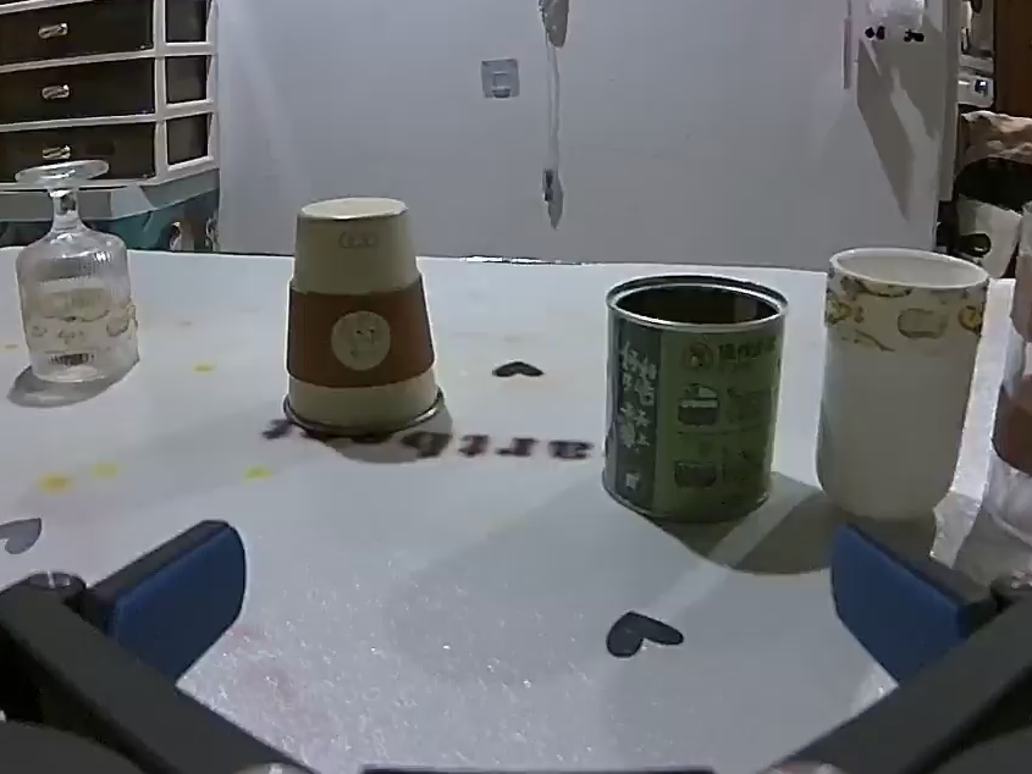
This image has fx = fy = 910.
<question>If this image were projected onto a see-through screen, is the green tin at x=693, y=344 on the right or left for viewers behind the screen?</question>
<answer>left</answer>
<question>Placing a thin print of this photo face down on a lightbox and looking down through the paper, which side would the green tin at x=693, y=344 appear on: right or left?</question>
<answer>left</answer>
